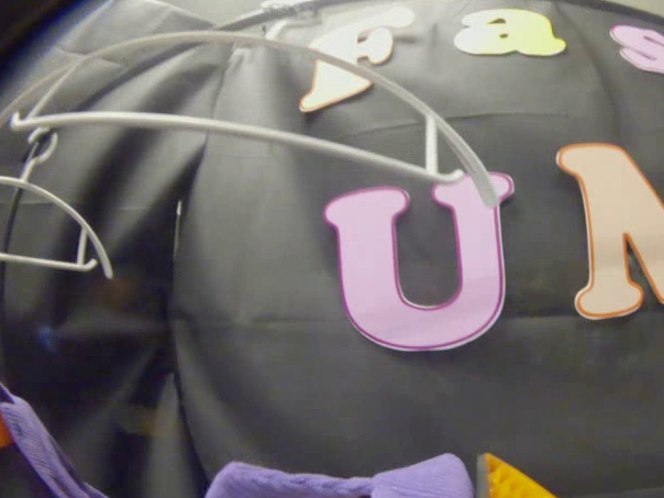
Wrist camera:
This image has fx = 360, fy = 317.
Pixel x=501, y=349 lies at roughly 0.424 metres from the camera.
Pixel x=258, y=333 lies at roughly 0.550 metres from the camera.
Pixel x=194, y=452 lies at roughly 0.502 metres from the camera.
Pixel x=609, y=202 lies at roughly 0.381 metres from the camera.
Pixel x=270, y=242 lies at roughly 0.603 metres from the camera.
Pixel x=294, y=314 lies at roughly 0.554 metres from the camera.
